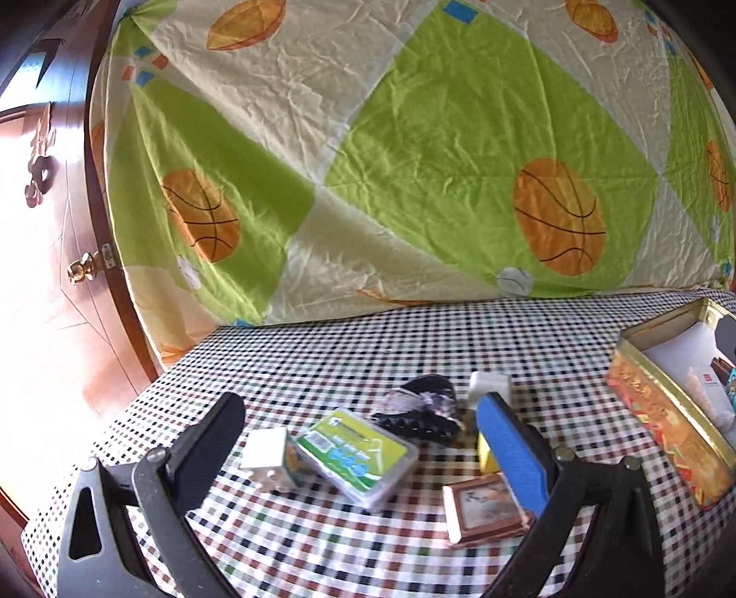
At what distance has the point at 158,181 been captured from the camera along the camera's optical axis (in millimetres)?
336

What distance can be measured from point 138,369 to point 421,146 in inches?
28.45

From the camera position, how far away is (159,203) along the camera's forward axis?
366mm

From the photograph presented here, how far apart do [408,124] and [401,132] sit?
0.014m

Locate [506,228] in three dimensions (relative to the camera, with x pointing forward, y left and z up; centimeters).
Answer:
(31.0, -18.5, 10.9)

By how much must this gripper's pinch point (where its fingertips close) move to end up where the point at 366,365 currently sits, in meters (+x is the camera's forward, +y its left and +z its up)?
(0.182, -0.008, -0.022)

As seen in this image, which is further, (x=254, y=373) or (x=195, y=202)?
(x=195, y=202)

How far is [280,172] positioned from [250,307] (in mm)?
206

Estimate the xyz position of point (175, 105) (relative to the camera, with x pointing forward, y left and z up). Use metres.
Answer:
(0.289, 0.301, 0.344)

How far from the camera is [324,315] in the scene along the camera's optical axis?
16.45 inches

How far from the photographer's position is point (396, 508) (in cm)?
15.0

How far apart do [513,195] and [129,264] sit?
2.098 feet

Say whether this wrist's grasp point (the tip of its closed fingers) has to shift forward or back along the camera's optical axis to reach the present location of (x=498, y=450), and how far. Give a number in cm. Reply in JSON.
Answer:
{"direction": "back", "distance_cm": 4.4}

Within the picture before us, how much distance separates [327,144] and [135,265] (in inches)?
16.47

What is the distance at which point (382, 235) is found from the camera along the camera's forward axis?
36.5 centimetres

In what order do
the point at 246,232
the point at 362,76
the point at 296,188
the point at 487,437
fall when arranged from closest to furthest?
the point at 487,437 → the point at 362,76 → the point at 296,188 → the point at 246,232

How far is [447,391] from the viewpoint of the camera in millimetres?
197

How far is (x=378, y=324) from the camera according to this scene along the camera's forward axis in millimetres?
395

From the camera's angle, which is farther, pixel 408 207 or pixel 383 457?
pixel 408 207

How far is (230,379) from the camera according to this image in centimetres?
32.3

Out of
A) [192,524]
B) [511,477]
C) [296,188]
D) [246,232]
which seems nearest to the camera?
[511,477]

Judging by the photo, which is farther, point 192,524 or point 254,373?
point 254,373

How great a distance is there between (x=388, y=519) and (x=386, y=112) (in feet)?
1.292

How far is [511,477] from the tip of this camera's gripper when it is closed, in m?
0.080

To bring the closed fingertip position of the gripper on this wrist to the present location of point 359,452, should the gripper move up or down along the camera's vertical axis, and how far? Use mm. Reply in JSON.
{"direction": "down", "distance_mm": 57}

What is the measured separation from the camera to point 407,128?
0.279 meters

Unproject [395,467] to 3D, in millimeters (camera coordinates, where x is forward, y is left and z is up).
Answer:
(159, -23, -96)
